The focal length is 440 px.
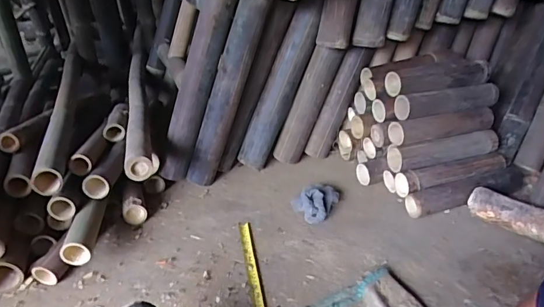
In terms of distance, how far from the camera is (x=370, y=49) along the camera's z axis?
103.3 centimetres

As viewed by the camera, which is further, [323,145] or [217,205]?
[323,145]

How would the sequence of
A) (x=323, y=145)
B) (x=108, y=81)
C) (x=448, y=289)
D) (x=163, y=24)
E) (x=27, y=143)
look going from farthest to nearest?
(x=108, y=81), (x=163, y=24), (x=323, y=145), (x=27, y=143), (x=448, y=289)

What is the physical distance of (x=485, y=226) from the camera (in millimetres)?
890

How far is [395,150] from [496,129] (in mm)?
268

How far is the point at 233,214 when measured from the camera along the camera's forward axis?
101.2cm

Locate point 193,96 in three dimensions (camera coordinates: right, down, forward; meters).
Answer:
(-0.185, -0.133, 1.024)

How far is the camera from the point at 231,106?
104.8 cm

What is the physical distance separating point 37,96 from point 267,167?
93.2 centimetres

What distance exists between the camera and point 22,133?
3.389ft

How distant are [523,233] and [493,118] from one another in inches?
11.74

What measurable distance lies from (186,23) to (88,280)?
763 millimetres

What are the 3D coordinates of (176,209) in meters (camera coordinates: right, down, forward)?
(-0.226, 0.132, 1.041)

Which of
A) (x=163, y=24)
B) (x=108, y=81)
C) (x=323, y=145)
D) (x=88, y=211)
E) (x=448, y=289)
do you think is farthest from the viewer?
(x=108, y=81)

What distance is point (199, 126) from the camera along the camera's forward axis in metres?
1.06

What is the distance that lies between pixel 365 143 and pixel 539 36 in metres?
0.51

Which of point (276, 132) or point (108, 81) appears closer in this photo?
point (276, 132)

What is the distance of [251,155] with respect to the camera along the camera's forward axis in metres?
1.14

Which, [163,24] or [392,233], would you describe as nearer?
[392,233]

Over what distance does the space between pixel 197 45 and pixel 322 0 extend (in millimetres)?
307

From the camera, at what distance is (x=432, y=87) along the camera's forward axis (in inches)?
39.06

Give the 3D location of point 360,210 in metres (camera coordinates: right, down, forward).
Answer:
(0.199, 0.128, 0.988)

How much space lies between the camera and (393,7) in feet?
3.25
